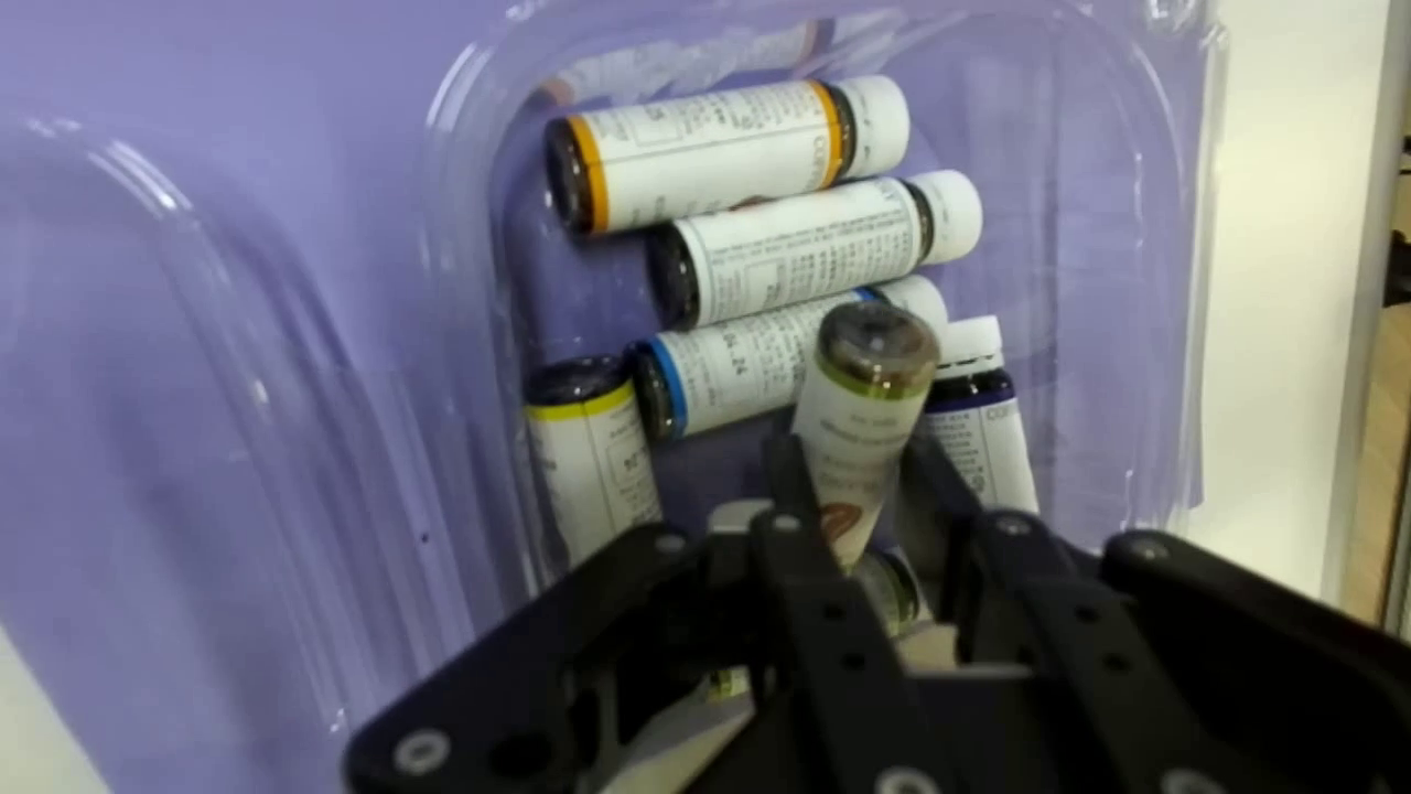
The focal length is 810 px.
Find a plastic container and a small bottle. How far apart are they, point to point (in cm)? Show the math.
Plastic container: pixel (1055, 89), depth ≈ 22.2 cm
Small bottle: pixel (674, 158), depth ≈ 16.3 cm
Difference across the image ≈ 10.8 cm
Depth difference = 22.2 - 16.3 = 5.9 cm
Straight-line distance = √(difference across the image² + depth difference²) = √(10.8² + 5.9²) = 12.3 cm
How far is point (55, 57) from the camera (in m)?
0.141
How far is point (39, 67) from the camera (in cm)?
14.0
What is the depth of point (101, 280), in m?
0.152
